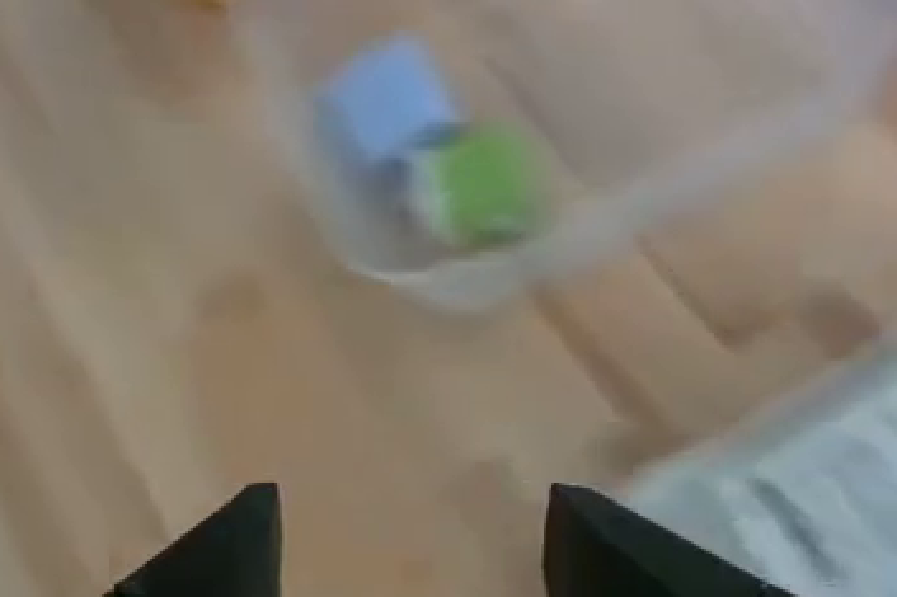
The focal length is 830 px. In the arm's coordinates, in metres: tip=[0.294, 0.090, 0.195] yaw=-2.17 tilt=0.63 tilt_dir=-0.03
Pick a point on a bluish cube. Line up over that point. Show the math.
Bluish cube: pixel (382, 102)
Going straight down, the gripper lands at: (584, 530)
Offset right in the picture ≈ -0.067 m
Offset up in the picture ≈ 0.164 m
Picture right, in the arm's axes = (cos(yaw), sin(yaw)) = (cos(-2.17), sin(-2.17)) = (-0.564, -0.826)
Picture up, in the arm's axes = (-sin(yaw), cos(yaw)) = (0.826, -0.564)
Move = offset right · picture right + offset up · picture up = -0.067 · (-0.564, -0.826) + 0.164 · (0.826, -0.564) = (0.173, -0.037) m
Target = tip + move = (0.294, 0.090) + (0.173, -0.037) = (0.467, 0.053) m
Distance to move = √(0.173² + (-0.037)²) = 0.177 m
Lined up before the move (within 0.02 m)? 0.177 ≥ 0.02, so no
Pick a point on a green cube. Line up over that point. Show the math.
Green cube: pixel (489, 184)
Going straight down, the gripper lands at: (584, 530)
Offset right in the picture ≈ -0.028 m
Offset up in the picture ≈ 0.128 m
Picture right, in the arm's axes = (cos(yaw), sin(yaw)) = (cos(-2.17), sin(-2.17)) = (-0.564, -0.826)
Picture up, in the arm's axes = (-sin(yaw), cos(yaw)) = (0.826, -0.564)
Move = offset right · picture right + offset up · picture up = -0.028 · (-0.564, -0.826) + 0.128 · (0.826, -0.564) = (0.122, -0.049) m
Target = tip + move = (0.294, 0.090) + (0.122, -0.049) = (0.416, 0.041) m
Distance to move = √(0.122² + (-0.049)²) = 0.131 m
Lined up before the move (within 0.02 m)? 0.131 ≥ 0.02, so no
